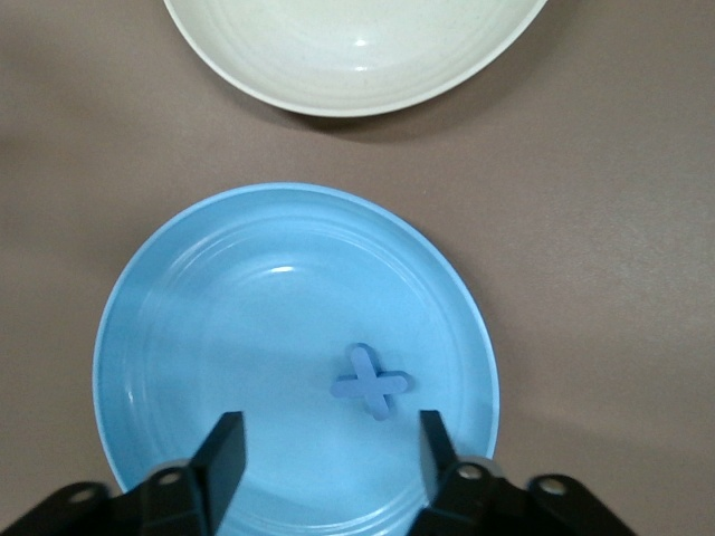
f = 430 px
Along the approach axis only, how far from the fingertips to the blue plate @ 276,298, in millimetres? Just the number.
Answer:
80
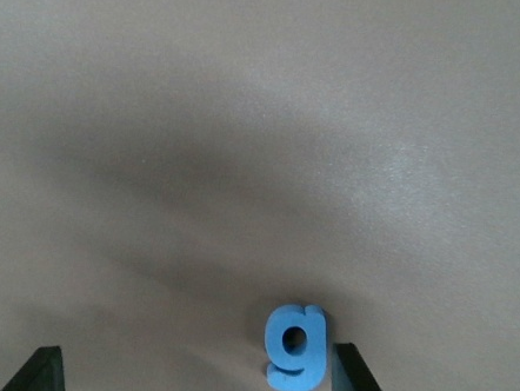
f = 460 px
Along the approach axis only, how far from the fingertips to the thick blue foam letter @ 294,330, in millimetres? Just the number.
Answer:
18
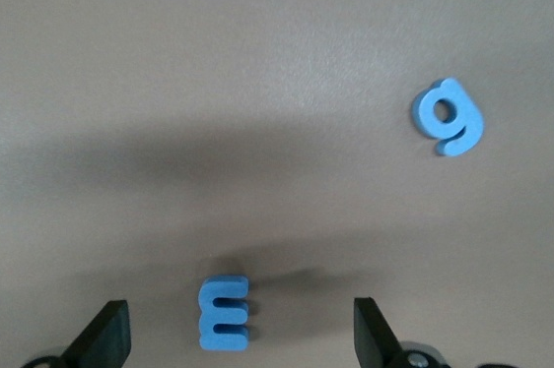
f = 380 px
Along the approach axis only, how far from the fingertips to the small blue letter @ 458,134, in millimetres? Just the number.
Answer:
18
